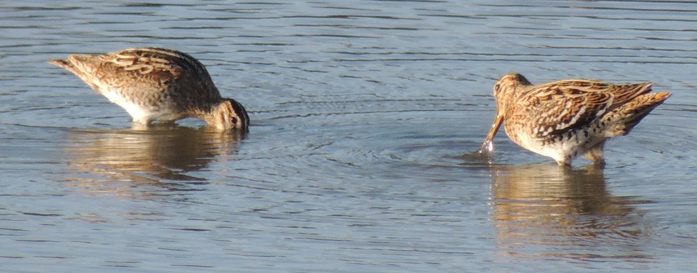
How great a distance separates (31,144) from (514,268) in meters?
5.81

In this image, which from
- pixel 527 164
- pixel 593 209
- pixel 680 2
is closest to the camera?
pixel 593 209

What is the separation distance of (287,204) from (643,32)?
926 centimetres

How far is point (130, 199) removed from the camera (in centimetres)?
1065

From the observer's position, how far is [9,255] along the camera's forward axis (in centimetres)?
898

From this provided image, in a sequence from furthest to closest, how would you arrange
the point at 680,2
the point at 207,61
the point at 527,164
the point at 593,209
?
1. the point at 680,2
2. the point at 207,61
3. the point at 527,164
4. the point at 593,209

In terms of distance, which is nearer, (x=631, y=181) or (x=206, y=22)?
(x=631, y=181)

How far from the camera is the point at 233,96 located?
15727 mm

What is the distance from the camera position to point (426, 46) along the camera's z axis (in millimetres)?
17438

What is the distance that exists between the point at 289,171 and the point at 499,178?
1.91 metres

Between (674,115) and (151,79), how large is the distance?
5876 millimetres

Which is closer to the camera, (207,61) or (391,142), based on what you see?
(391,142)

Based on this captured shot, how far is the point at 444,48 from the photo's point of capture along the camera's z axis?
1731 centimetres

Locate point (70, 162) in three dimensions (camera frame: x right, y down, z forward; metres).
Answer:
(-2.58, 0.24, 12.15)

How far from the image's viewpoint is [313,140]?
13.2 m

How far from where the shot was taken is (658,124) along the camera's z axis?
14.3 meters

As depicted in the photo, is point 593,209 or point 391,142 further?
point 391,142

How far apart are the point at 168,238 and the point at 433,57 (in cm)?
797

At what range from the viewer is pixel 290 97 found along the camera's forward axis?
15.4 m

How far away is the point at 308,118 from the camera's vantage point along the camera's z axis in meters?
14.4

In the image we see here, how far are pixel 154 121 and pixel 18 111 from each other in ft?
5.23

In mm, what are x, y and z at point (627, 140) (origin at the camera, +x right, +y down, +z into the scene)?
(2907, 45, 13617)

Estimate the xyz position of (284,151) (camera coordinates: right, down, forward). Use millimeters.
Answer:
(-621, 150, 12758)
